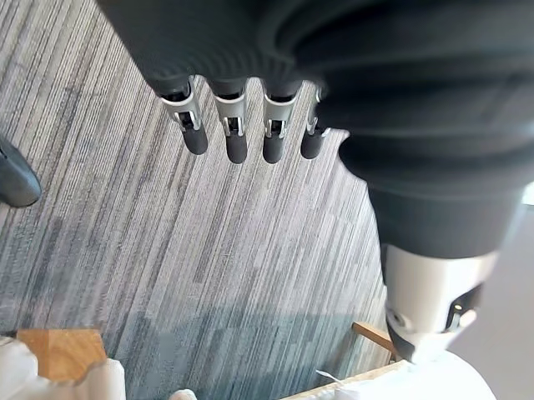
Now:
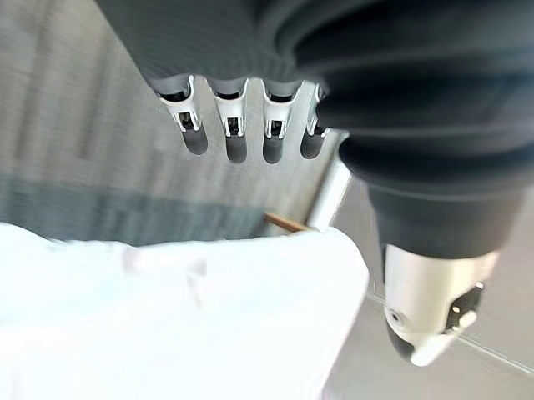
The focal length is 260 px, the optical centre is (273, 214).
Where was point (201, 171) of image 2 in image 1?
[292, 282]
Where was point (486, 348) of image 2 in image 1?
out of view
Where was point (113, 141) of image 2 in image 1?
[223, 264]
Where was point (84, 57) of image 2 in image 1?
[212, 201]
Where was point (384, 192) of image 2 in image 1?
on the gripper
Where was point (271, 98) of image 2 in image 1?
on the gripper
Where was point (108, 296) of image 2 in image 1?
out of view
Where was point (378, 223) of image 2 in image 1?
on the gripper
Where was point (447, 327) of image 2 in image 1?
on the gripper
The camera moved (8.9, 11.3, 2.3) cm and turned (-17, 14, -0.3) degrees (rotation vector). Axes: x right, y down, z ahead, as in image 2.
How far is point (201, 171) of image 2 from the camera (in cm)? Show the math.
Same point in image 1: (292, 282)
Lens distortion: small
With the camera's turn undone = (292, 282) rotated by (17, -14, 0.3) degrees = (228, 203)
Disparity in y = 203 - 171 = 32 px
Pixels from centre = 203 - 214 = -11 px
Depth = (focal length × move down - pixels from centre × move ahead) / disparity = (260 × 11.3 - (-11) × 2.3) / 32 = (2938 - (-25.3)) / 32 = 2963.3 / 32 = 92.6 cm
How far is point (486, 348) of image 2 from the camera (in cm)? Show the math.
Same point in image 1: out of view, so can't triangulate
Estimated depth ≈ 116.5 cm
